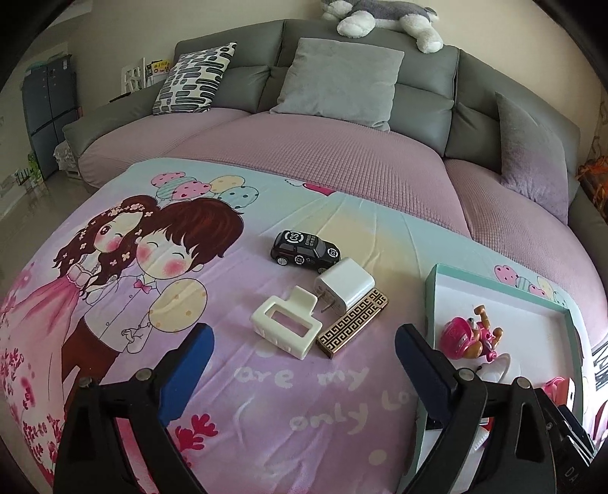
the white charger at (344, 286), width Answer: 0.048 m.
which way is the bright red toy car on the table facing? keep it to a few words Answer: the toy car is black, not red
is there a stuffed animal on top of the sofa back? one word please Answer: yes
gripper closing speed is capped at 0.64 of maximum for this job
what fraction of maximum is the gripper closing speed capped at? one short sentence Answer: it's capped at 0.64 of maximum.
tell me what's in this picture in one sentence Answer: a gripper reaches over a table with a pastel cartoon-couple cloth, holding a few small items and a tray of bits, with a grey and pink sofa behind it.
